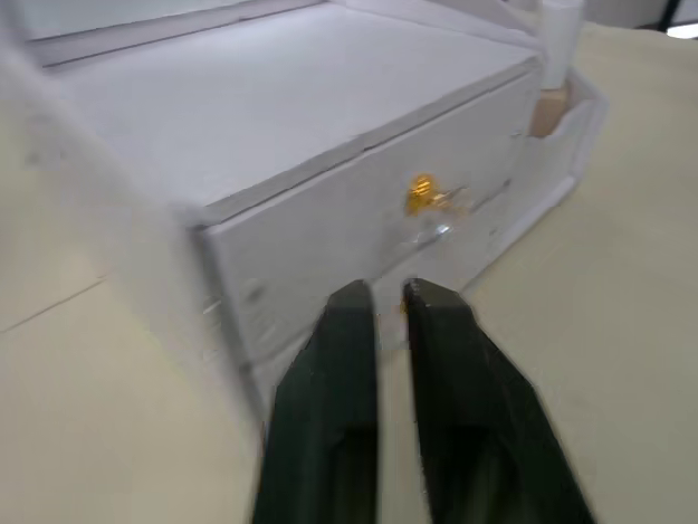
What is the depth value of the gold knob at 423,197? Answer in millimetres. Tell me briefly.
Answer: Along the camera's viewing axis, the gold knob at 423,197 is 151 millimetres out.
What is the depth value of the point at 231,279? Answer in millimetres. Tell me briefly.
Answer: Along the camera's viewing axis, the point at 231,279 is 108 millimetres out.
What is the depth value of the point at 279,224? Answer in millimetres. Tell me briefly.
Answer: Along the camera's viewing axis, the point at 279,224 is 111 millimetres out.
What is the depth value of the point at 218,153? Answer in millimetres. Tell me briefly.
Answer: Along the camera's viewing axis, the point at 218,153 is 115 millimetres out.
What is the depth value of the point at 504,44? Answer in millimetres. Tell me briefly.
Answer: Along the camera's viewing axis, the point at 504,44 is 181 millimetres out.
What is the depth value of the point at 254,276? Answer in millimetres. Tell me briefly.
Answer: Along the camera's viewing axis, the point at 254,276 is 112 millimetres out.
